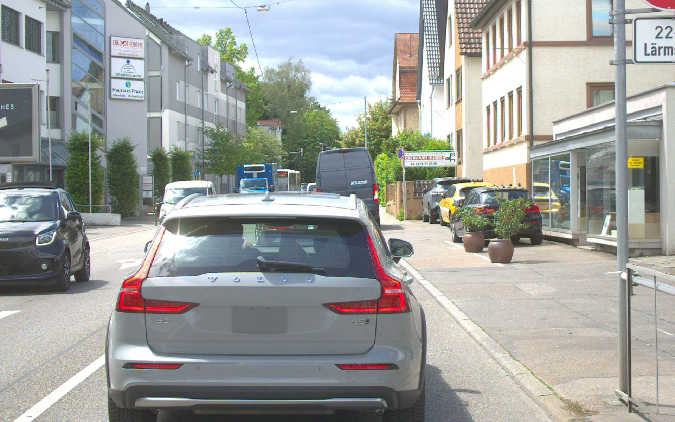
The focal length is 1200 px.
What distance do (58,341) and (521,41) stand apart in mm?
30106

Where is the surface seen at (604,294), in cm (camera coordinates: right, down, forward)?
(367, 119, 1645)

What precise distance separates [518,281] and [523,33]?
71.4ft

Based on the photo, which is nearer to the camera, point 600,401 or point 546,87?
point 600,401

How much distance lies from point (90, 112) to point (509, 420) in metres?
54.3

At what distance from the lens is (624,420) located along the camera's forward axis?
7.74m

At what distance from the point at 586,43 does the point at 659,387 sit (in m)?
29.1

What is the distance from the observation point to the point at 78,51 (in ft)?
196

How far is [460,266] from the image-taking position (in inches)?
901

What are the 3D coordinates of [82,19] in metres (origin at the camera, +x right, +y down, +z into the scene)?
(-12.60, -9.24, 59.98)

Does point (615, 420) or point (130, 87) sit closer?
point (615, 420)

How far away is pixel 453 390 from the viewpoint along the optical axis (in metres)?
9.18

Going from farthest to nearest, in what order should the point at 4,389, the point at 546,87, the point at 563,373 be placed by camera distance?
the point at 546,87 > the point at 563,373 > the point at 4,389

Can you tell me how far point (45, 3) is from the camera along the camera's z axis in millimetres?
55656

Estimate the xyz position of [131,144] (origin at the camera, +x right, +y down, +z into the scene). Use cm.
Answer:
(-995, -304, 5877)

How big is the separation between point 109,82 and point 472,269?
4198cm

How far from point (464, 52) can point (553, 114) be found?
809 inches

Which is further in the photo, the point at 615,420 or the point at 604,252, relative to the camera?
the point at 604,252

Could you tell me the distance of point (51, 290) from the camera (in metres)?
18.0

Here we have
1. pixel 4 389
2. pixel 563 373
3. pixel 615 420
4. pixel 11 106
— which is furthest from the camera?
pixel 11 106

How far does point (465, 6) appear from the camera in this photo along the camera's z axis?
57.0 metres

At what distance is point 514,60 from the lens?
41068mm

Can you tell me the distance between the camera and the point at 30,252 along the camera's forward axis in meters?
17.8
